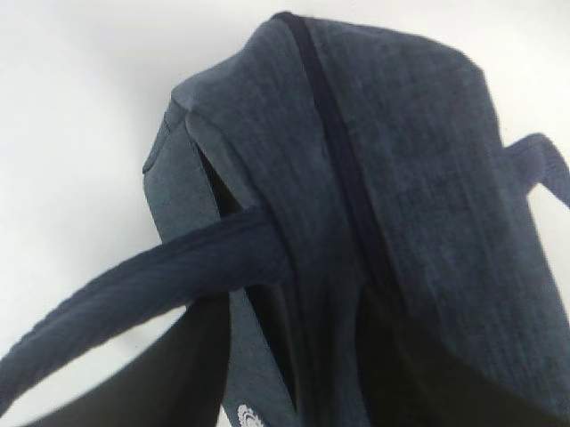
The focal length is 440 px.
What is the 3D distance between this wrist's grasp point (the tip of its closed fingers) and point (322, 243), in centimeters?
2.3

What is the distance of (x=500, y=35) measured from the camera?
1.091 feet

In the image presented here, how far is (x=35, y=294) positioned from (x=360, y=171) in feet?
0.785

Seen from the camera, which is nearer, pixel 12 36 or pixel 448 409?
pixel 448 409

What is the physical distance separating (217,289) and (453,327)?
0.058 meters

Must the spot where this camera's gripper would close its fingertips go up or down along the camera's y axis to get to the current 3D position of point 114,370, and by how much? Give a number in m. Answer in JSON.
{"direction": "down", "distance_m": 0.076}

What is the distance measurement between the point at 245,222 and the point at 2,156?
0.221m

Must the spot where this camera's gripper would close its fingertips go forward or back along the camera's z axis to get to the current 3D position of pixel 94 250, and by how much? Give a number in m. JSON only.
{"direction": "forward", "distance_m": 0.153}

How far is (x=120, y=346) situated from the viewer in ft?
0.911

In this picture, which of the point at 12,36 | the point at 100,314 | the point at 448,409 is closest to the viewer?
the point at 448,409

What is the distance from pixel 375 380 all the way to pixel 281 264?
3.4cm

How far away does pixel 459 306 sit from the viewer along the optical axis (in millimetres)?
107

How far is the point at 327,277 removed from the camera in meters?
0.115

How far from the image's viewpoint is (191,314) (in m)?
0.099

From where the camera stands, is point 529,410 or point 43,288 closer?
point 529,410

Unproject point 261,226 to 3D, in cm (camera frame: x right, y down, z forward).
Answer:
(-0.6, 0.7, 10.8)

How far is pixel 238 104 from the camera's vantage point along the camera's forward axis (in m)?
0.114

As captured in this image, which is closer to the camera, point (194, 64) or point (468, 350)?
point (468, 350)

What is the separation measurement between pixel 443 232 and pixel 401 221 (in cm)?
1.0

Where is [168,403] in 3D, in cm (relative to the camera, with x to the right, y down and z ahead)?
(-1.8, 3.1, 6.8)

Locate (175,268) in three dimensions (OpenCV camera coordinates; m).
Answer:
(-0.025, 0.016, 0.102)

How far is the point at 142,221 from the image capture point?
0.915 feet

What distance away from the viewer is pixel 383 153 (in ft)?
0.369

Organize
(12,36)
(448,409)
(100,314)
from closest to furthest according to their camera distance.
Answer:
(448,409), (100,314), (12,36)

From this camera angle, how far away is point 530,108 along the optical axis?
340 mm

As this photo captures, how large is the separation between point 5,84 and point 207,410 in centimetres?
24.9

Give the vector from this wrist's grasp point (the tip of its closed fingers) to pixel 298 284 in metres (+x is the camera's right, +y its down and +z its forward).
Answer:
(0.001, -0.010, -0.011)
